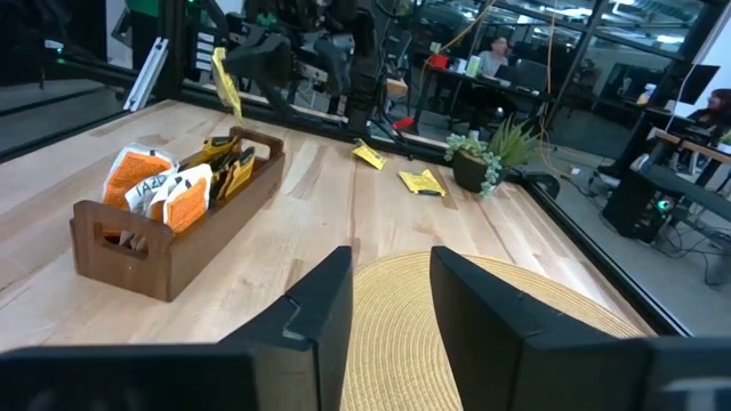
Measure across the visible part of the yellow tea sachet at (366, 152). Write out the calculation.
Actual span ≈ 6.1 cm
Edges: (356, 146), (384, 164)
Span in the image = √((384 − 356)² + (164 − 146)²) = 33 px
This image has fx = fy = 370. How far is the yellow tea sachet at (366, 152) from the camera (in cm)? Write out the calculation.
Depth = focal length × actual span / span in the image = 370 × 6.1 / 33 = 68.4 cm
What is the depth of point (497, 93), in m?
3.962
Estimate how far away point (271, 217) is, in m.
0.423
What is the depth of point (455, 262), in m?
0.092
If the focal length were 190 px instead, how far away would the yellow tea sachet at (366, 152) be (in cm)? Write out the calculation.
Depth = focal length × actual span / span in the image = 190 × 6.1 / 33 = 35.1 cm
